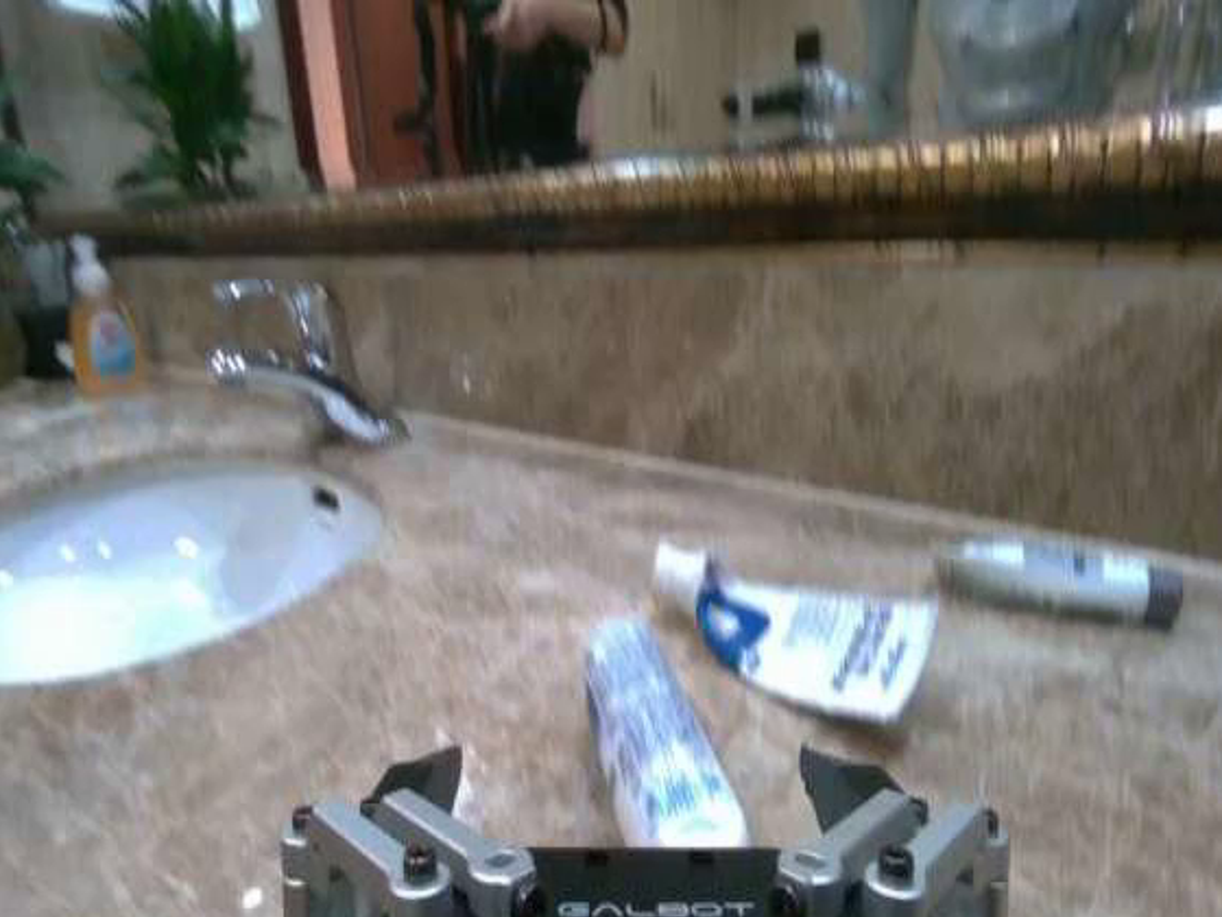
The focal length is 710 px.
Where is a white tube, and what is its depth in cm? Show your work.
Pixel: (655, 756)
Opposite edges: (598, 769), (700, 721)
Size in pixels = sqrt((700 - 598)^2 + (769 - 721)^2) = 113 px
True size ≈ 4.0 cm
Distance = focal length * true size / size in pixels = 710 * 4.0 / 113 = 25.1 cm
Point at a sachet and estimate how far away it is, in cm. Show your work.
Pixel: (817, 642)
Opposite edges: (691, 617), (924, 667)
Size in pixels = sqrt((924 - 691)^2 + (667 - 617)^2) = 238 px
True size ≈ 11.4 cm
Distance = focal length * true size / size in pixels = 710 * 11.4 / 238 = 34.0 cm
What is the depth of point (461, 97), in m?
1.651
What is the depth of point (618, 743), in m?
0.258
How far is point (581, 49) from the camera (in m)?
1.691
